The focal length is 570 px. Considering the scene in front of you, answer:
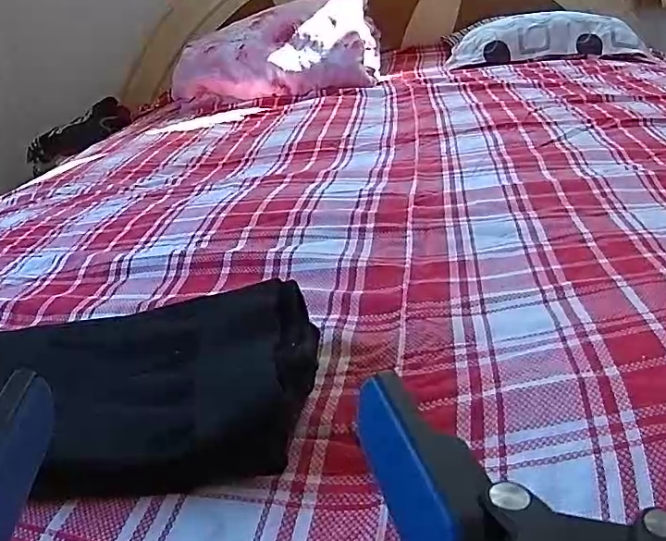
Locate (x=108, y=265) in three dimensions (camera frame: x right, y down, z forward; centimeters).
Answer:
(-23.1, -0.3, 55.8)

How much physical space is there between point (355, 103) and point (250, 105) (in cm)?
28.9

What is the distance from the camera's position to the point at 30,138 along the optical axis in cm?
201.6

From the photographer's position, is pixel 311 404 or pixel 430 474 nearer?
pixel 430 474

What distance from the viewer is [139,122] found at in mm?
1433

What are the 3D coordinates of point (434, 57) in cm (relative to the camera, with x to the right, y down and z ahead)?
(31.9, -61.0, 157.9)

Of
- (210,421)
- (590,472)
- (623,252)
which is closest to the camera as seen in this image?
(590,472)

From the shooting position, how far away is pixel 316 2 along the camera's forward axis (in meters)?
1.424

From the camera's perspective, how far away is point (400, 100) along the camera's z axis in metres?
1.143

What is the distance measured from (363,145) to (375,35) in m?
0.807

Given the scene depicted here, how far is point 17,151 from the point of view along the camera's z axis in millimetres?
1947

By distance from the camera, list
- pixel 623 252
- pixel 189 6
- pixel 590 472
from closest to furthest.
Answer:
pixel 590 472 < pixel 623 252 < pixel 189 6

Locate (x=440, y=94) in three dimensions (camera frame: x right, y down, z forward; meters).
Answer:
(0.238, -0.361, 1.149)

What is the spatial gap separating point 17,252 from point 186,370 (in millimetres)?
453

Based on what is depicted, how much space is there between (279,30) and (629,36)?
979mm

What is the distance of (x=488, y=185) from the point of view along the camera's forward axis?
0.644 metres

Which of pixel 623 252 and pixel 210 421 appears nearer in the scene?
pixel 210 421

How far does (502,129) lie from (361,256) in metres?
0.452

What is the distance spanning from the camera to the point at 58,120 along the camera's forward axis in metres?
2.018

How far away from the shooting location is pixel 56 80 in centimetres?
195.1

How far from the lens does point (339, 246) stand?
538mm

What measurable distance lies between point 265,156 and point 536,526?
87.9 cm

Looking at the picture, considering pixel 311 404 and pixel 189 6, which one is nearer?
pixel 311 404
